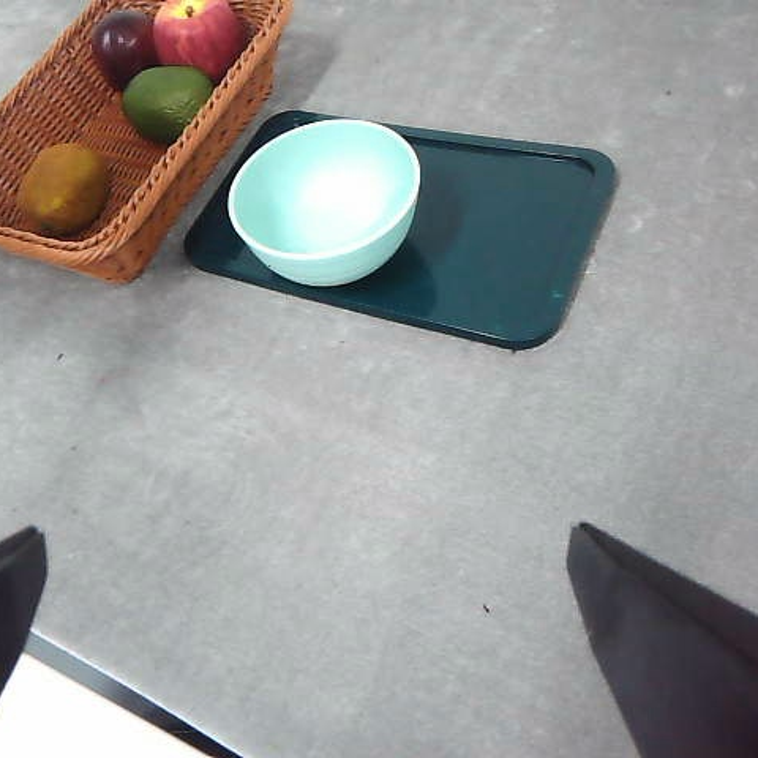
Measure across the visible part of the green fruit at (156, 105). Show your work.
Actual span ≈ 6.1 cm
Edge pixels: (137, 130), (189, 66)
Span in pixels = √((189 - 137)² + (130 - 66)²) = 82 px
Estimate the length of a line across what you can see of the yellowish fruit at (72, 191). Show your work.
Actual span ≈ 5.9 cm
Edge pixels: (22, 179), (105, 200)
Span in pixels = √((105 - 22)² + (200 - 179)²) = 86 px
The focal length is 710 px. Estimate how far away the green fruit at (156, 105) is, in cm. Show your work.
Distance from the camera = focal length · actual span / span in pixels = 710 · 6.1 / 82 = 52.8 cm
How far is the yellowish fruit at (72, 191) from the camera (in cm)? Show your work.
Distance from the camera = focal length · actual span / span in pixels = 710 · 5.9 / 86 = 48.7 cm
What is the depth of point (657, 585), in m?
0.10
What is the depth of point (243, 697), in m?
0.34
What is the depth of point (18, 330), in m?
0.51
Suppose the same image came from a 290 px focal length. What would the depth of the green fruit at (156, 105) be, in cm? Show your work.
Distance from the camera = focal length · actual span / span in pixels = 290 · 6.1 / 82 = 21.6 cm
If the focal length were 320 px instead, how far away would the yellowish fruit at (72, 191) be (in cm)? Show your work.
Distance from the camera = focal length · actual span / span in pixels = 320 · 5.9 / 86 = 22.0 cm
